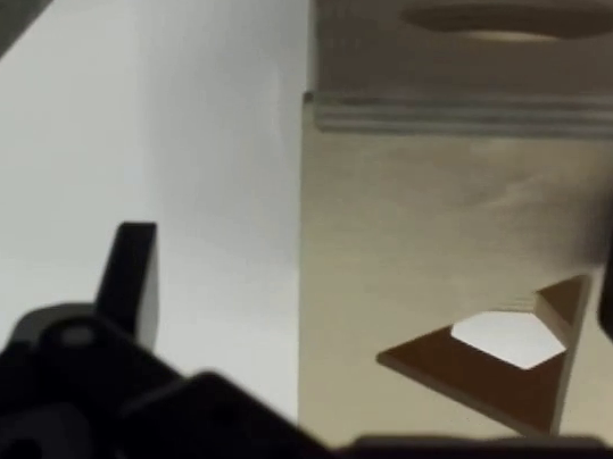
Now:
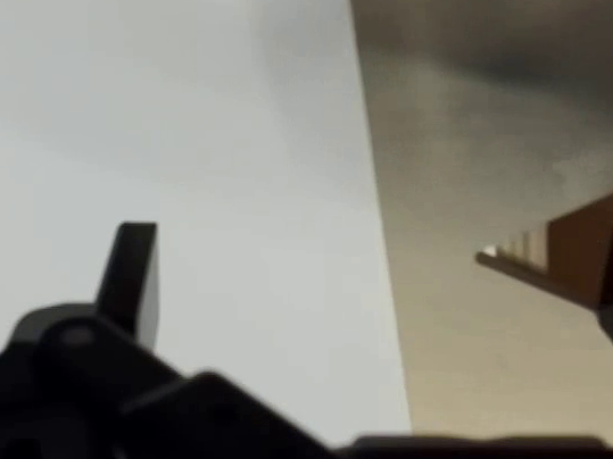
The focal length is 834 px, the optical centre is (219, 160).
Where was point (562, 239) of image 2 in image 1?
hidden
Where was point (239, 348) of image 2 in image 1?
out of view
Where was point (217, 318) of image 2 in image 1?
hidden
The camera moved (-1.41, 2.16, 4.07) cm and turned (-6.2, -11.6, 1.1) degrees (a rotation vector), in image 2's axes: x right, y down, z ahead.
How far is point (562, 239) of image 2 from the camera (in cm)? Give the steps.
In image 1: hidden, so can't triangulate
Depth ≈ 15.8 cm
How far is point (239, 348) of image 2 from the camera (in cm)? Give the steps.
In image 1: out of view, so can't triangulate
Depth ≈ 38.9 cm
